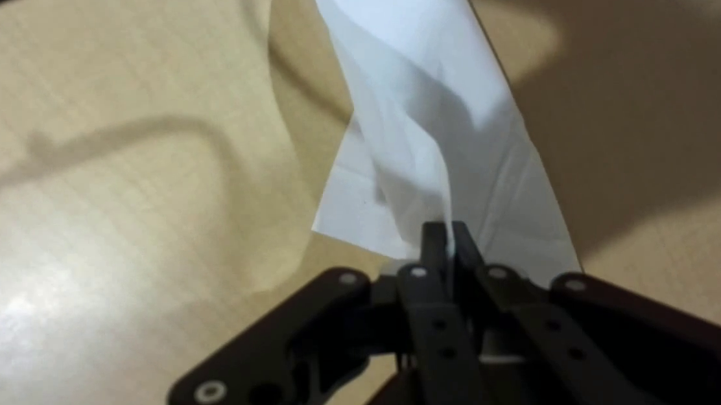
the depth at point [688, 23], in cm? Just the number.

24.8

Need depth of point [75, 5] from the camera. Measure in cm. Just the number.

19.7

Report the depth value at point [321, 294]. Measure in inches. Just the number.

4.6

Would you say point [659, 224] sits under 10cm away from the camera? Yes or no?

No.

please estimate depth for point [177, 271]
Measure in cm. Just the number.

21.6

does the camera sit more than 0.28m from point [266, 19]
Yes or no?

No.

